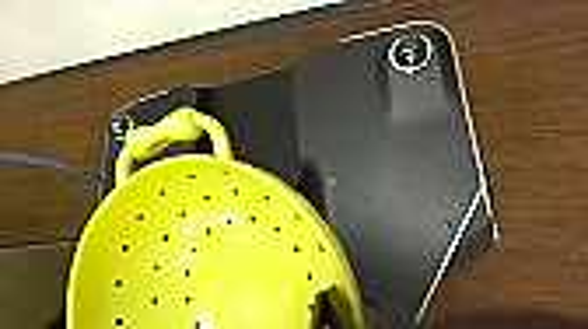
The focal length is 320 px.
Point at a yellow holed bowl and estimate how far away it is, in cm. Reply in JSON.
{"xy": [208, 253], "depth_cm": 15.6}
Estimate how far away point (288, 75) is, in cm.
54.6
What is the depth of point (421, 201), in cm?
39.0
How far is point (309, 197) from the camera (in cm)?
44.3
